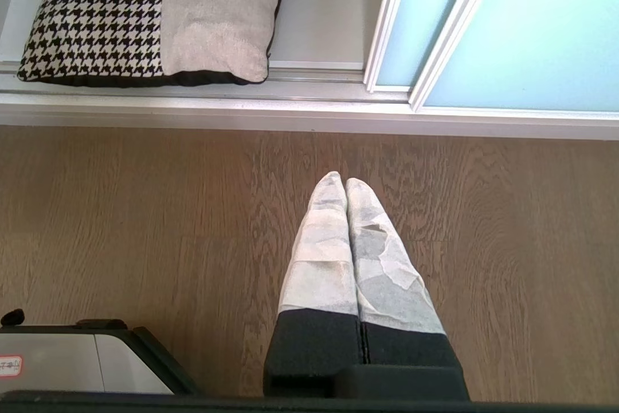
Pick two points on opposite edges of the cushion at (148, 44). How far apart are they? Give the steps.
True size ≈ 42.7 cm
Opposite edges: (24, 44), (271, 44)
Apparent size = 271 − 24 = 247 px
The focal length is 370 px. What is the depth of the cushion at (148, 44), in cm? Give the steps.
Distance from the camera = focal length × true size / apparent size = 370 × 42.7 / 247 = 64.0 cm
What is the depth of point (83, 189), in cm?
75.8
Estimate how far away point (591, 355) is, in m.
0.705
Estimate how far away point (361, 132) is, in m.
0.794
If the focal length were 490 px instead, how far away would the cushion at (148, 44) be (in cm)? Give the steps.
Distance from the camera = focal length × true size / apparent size = 490 × 42.7 / 247 = 84.7 cm
